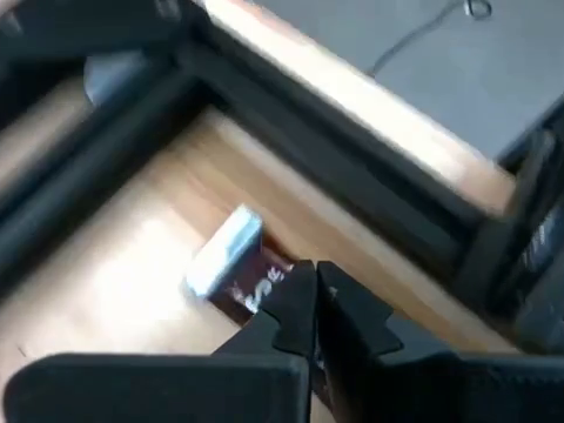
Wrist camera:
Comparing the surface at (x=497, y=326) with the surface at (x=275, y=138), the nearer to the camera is the surface at (x=497, y=326).
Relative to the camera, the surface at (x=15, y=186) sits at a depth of 12cm.
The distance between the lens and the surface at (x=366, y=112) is 13cm.
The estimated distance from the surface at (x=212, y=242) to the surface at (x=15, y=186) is 6cm.
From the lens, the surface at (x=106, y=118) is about 13cm away.
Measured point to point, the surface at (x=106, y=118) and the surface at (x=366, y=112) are 9cm apart.
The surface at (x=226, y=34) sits 13cm from the camera.
